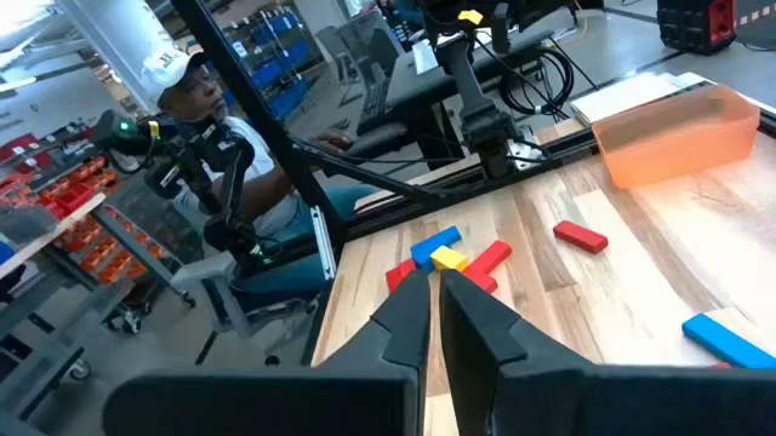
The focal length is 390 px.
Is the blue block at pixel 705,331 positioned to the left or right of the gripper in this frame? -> right
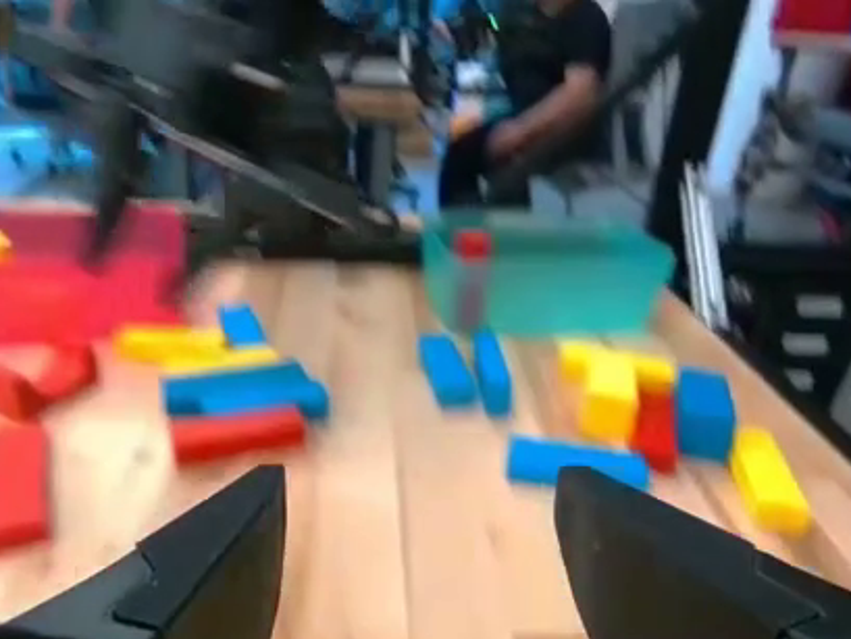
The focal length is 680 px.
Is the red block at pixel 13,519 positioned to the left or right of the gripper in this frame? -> left
